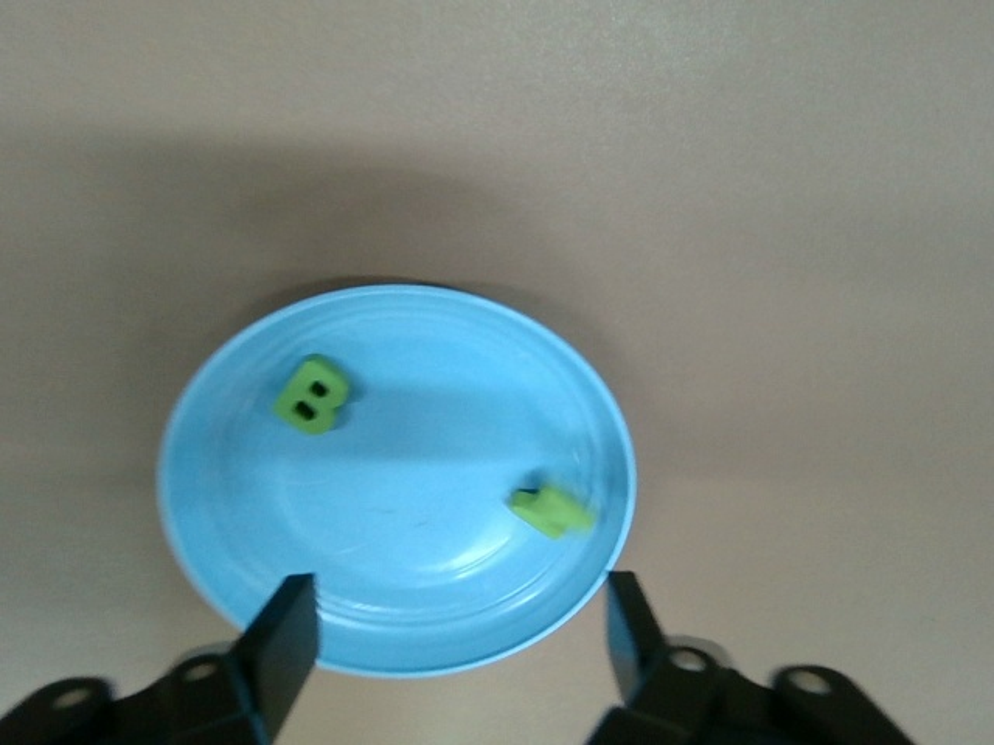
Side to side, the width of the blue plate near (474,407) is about 8 in.
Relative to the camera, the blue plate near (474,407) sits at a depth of 10 in.
